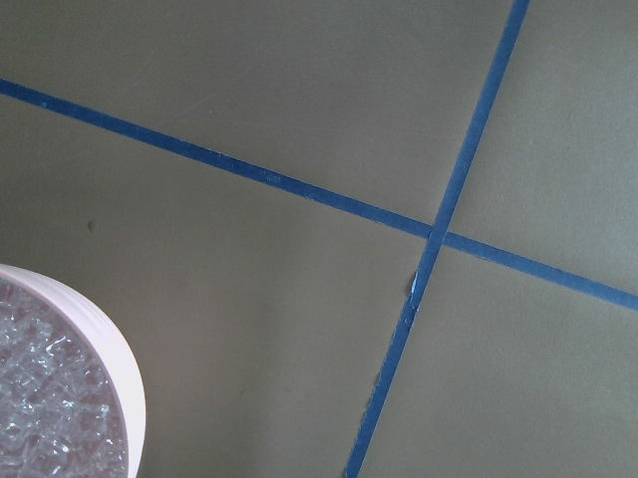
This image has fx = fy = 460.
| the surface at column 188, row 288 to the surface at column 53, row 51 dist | 19.1 cm |
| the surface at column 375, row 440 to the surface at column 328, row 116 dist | 23.4 cm |
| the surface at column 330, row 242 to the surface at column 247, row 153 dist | 8.5 cm |
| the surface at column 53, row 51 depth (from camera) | 32.0 cm |
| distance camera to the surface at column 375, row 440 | 33.3 cm |
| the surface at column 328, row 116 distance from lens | 32.0 cm |
